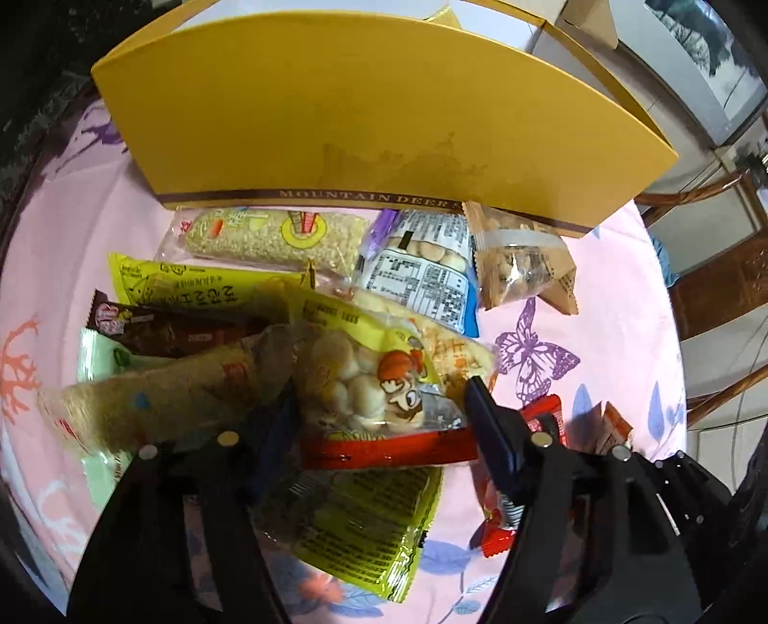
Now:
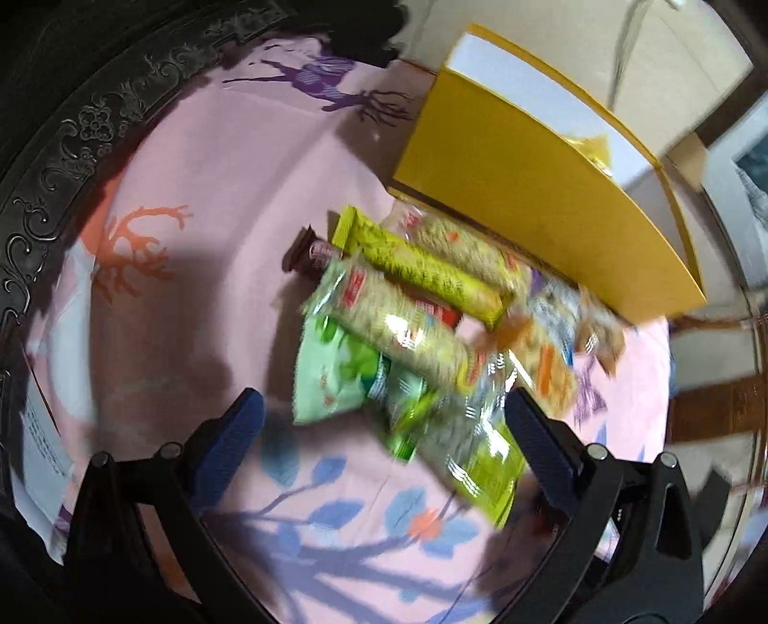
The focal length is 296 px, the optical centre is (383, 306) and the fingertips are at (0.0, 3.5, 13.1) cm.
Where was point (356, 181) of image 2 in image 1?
[139, 217]
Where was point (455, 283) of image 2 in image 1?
[220, 289]
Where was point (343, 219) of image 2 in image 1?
[112, 271]
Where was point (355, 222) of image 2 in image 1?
[120, 269]
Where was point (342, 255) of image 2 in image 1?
[118, 310]
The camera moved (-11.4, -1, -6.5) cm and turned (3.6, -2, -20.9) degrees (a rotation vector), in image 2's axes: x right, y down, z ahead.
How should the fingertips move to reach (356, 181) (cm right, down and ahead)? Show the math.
Same point in image 1: (139, 217)
Lens distortion: too large to triangulate
Depth by eye ≈ 22.5 cm
Right of the camera ≈ -2.1 cm
Down from the camera ≈ -10.1 cm
From the fingertips = (right, down, depth) − fingertips = (-2.1, -10.1, 22.5) − (0.0, 3.5, 13.1) = (-2.1, -13.6, 9.4) cm
Would closing now pinch that exact spot? no
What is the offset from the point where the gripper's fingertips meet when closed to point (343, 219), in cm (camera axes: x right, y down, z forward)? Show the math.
Same point in image 1: (112, 271)
Lens distortion: too large to triangulate
Depth by eye ≈ 19.3 cm
Right of the camera ≈ -2.7 cm
Down from the camera ≈ -5.9 cm
From the fingertips = (right, down, depth) − fingertips = (-2.7, -5.9, 19.3) − (0.0, 3.5, 13.1) = (-2.7, -9.4, 6.2) cm
Would closing now pinch that exact spot? no
